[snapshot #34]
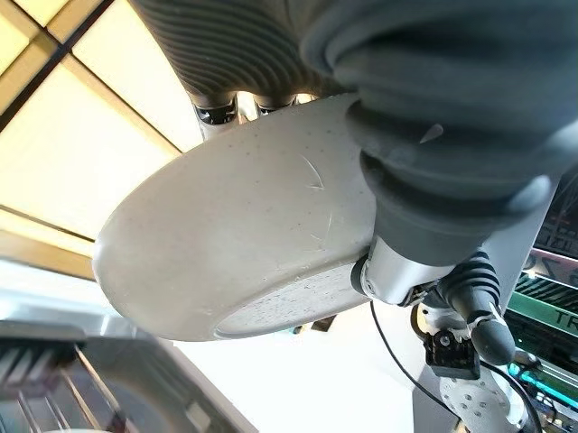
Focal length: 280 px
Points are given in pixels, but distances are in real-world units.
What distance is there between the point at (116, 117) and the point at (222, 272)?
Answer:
Approximately 506 mm
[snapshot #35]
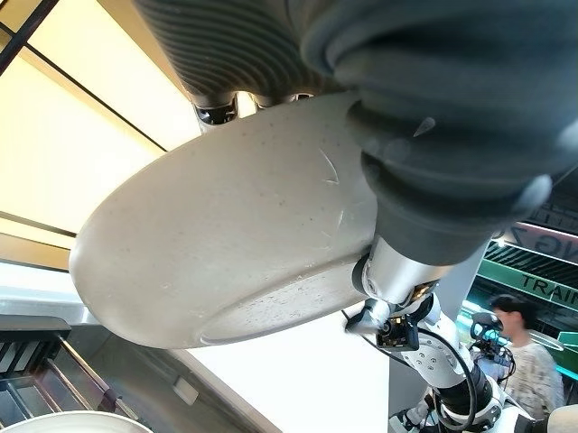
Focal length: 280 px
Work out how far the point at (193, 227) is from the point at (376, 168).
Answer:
Approximately 57 mm
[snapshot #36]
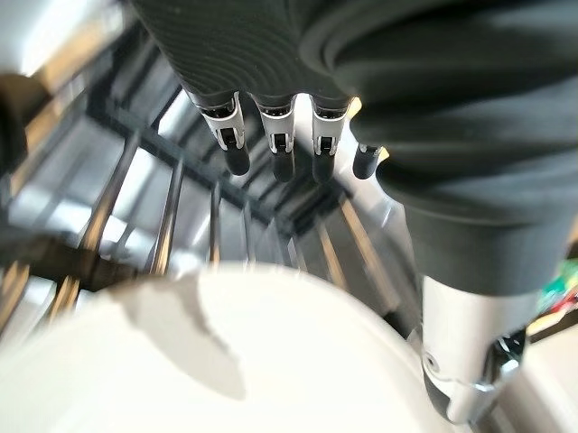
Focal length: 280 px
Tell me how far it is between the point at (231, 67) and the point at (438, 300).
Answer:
Approximately 77 mm
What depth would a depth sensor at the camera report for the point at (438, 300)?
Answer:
Approximately 69 mm
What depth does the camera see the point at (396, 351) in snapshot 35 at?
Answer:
Approximately 332 mm
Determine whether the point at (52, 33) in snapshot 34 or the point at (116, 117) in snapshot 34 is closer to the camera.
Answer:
The point at (52, 33) in snapshot 34
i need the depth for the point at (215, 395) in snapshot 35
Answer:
Approximately 426 mm
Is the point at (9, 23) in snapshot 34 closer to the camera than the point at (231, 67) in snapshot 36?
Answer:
No
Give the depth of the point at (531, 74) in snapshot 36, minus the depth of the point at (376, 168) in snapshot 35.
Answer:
-23 mm
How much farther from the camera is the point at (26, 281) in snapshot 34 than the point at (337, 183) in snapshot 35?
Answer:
271 mm
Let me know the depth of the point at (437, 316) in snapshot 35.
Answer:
Approximately 344 mm
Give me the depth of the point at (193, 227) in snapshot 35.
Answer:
Approximately 87 mm
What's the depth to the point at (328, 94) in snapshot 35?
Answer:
Approximately 71 mm
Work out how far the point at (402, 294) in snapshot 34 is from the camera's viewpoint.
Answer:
Approximately 91 mm
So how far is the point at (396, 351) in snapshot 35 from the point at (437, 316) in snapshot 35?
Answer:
Approximately 68 mm
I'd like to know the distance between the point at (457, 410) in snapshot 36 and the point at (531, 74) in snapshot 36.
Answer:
Approximately 91 mm
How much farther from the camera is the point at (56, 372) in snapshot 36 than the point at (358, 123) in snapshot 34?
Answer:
45 mm
